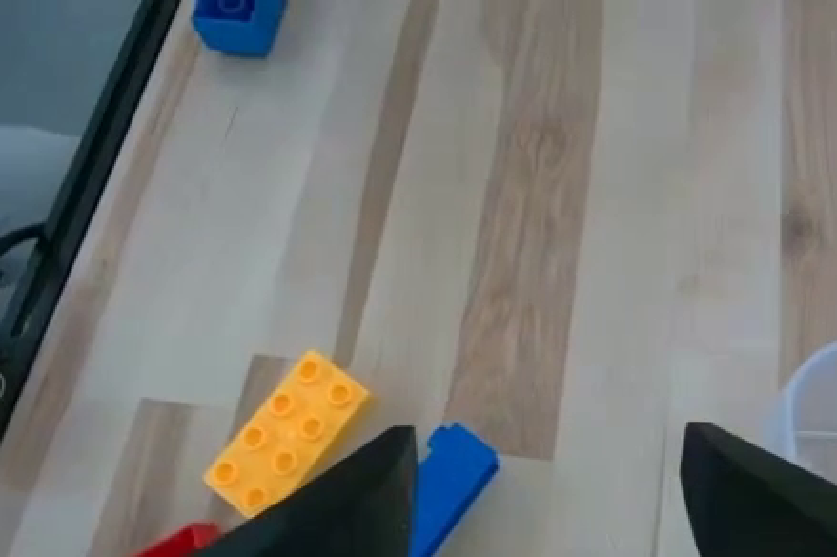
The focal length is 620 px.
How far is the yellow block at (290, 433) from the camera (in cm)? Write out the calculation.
True size ≈ 6.3 cm
Edges: (232, 504), (343, 371)
Apparent size = sqrt((343 - 232)^2 + (504 - 371)^2) = 173 px
Depth = focal length * true size / apparent size = 620 * 6.3 / 173 = 22.6 cm
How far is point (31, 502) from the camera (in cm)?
25.0
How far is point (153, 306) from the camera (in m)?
0.276
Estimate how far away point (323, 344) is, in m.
0.267
